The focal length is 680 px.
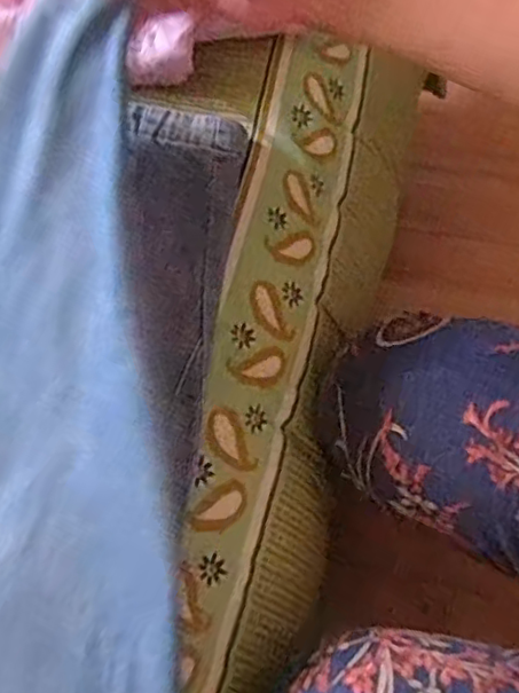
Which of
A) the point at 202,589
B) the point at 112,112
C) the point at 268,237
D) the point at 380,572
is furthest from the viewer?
the point at 380,572

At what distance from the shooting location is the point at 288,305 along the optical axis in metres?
0.489

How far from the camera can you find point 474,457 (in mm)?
389

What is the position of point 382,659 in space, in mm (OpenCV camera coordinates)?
(63, 159, 360)

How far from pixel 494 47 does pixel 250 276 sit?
0.223 meters

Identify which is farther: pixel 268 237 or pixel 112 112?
pixel 268 237

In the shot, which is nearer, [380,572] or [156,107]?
[156,107]

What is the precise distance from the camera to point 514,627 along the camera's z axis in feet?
2.684

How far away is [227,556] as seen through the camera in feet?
1.409

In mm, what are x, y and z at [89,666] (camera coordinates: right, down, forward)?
(-86, 161, 357)

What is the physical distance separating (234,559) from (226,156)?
0.907 ft

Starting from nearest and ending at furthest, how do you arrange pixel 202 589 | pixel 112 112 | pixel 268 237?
pixel 112 112 < pixel 202 589 < pixel 268 237

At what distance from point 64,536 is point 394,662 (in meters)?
0.185

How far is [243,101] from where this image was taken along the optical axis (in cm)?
54.7

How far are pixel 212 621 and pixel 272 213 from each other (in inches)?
10.94

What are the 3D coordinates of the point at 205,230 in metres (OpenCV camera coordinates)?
(-0.038, -0.083, 0.475)

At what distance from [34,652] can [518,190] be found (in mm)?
914

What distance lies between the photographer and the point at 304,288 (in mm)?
501

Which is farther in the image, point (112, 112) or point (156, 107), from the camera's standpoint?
point (156, 107)

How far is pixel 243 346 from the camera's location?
46.5 cm

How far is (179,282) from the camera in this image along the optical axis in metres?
0.456

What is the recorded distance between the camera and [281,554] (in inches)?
18.18

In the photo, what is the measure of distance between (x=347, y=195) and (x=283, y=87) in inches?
3.94
